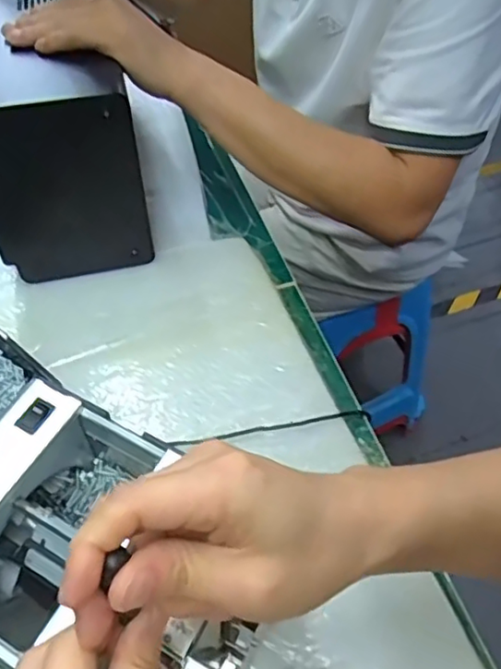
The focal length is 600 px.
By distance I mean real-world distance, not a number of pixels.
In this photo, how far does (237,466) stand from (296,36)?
0.611 m

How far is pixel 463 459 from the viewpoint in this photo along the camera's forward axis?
0.336 meters

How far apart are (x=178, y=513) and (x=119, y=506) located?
0.072 ft

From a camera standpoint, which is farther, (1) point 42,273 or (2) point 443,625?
(1) point 42,273

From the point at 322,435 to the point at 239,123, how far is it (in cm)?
29.1

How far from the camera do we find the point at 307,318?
0.584 meters

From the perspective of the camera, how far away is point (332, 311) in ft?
3.143

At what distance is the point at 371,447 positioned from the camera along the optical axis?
0.498 meters

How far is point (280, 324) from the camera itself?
0.574 metres

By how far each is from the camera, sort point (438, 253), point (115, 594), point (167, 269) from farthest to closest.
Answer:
point (438, 253), point (167, 269), point (115, 594)

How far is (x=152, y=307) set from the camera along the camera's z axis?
0.594m

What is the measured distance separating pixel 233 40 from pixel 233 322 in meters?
0.444

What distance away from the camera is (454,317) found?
1533mm

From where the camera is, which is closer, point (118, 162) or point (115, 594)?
point (115, 594)

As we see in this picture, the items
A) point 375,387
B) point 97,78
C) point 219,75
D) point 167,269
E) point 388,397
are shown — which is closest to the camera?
point 97,78

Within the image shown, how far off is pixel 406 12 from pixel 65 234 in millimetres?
372

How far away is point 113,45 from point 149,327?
0.825ft

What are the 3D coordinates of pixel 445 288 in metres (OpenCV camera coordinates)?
(0.530, -0.126, 1.632)

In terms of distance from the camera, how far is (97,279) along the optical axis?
23.93 inches

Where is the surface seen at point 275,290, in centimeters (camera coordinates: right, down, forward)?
(2.5, -4.5, 60.3)

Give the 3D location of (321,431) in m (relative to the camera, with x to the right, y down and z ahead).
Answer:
(0.059, 0.079, 0.503)

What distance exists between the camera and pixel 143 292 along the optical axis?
0.602m

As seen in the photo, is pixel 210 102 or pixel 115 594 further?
pixel 210 102
